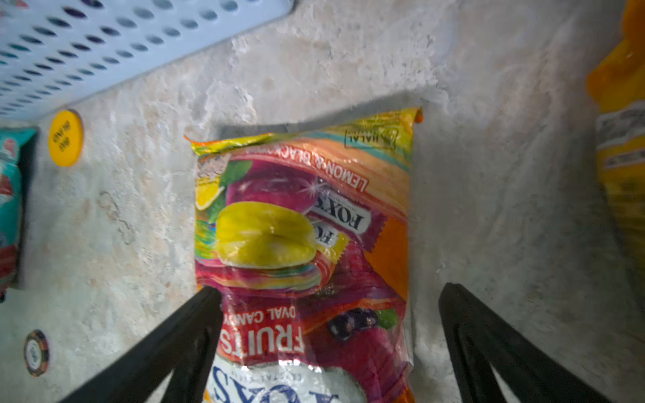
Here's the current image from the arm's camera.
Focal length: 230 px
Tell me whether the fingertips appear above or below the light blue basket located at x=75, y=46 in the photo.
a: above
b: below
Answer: b: below
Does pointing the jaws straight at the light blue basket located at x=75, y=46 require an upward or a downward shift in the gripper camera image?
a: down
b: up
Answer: b: up
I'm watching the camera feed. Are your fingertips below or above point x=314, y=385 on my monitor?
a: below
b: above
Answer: b: above
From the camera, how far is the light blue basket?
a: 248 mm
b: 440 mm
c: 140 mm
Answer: c: 140 mm
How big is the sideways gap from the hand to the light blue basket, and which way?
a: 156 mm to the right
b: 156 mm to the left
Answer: b: 156 mm to the left
